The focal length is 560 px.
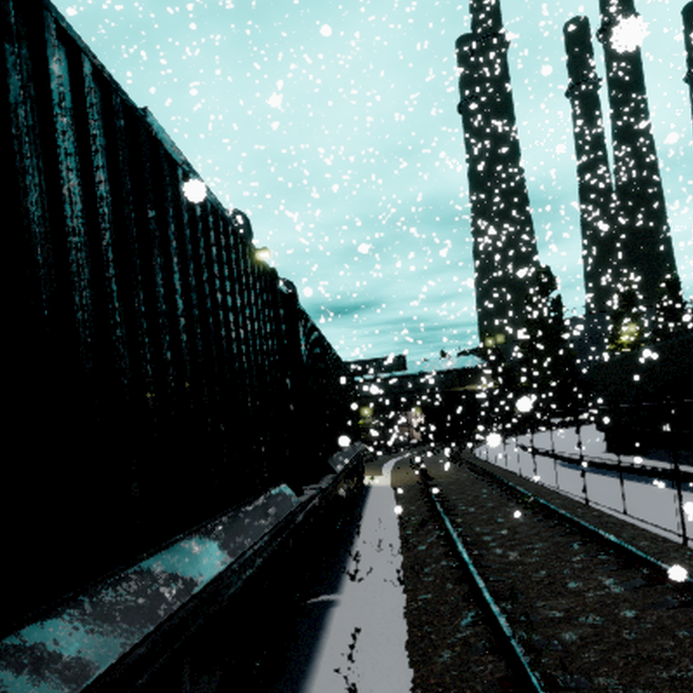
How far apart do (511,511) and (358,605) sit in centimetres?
611

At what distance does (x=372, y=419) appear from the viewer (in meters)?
65.0

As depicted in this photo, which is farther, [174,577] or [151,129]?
[151,129]

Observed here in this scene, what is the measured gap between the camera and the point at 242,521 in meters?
3.75

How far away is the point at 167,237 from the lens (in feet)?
11.5

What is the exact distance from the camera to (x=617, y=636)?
4.74 metres

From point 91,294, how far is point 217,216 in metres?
2.31

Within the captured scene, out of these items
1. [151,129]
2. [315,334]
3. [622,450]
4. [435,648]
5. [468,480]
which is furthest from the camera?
[622,450]

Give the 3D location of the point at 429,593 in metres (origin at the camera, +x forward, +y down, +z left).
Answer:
(6.68, 3.14, -1.06)

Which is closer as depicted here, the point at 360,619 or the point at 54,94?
the point at 54,94

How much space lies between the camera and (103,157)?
2886mm

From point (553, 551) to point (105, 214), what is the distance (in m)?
7.61

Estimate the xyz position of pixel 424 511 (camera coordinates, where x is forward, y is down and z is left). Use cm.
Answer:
(1260, 390, -184)

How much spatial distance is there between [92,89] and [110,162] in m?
0.31

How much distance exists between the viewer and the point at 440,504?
43.1 feet

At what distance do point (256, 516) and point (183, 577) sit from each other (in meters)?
1.52

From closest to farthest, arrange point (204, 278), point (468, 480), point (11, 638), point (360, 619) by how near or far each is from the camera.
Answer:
point (11, 638), point (204, 278), point (360, 619), point (468, 480)

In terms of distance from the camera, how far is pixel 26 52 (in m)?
2.38

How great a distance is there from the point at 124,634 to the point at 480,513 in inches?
425

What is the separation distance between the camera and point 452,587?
665 cm

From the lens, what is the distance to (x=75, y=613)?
1.82 meters

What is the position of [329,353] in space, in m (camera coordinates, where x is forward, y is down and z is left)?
(12.09, 0.21, 0.36)

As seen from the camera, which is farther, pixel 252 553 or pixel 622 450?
pixel 622 450
